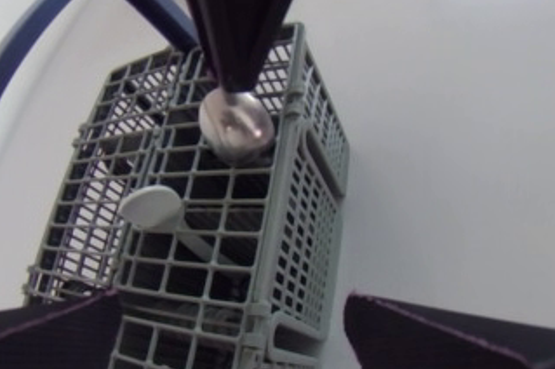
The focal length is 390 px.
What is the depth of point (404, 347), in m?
0.073
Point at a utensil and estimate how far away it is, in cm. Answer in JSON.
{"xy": [235, 119], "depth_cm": 15.8}
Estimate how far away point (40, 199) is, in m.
0.457
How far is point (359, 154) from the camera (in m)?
0.283
